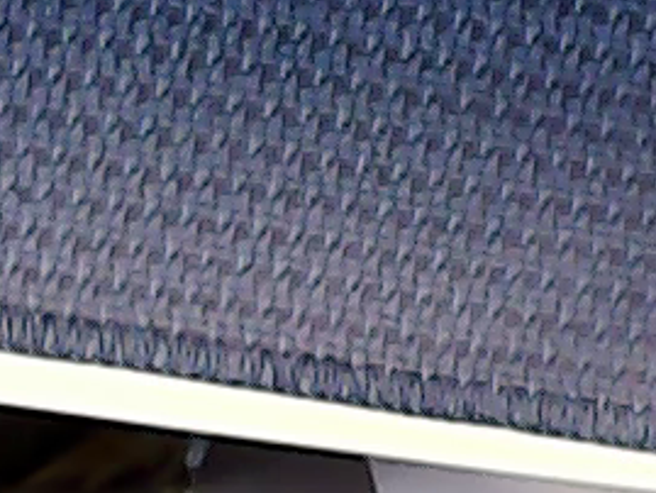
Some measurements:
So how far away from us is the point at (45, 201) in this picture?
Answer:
About 265 millimetres.
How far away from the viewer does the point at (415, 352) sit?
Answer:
About 266 millimetres.
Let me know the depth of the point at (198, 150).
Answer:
About 263 millimetres.
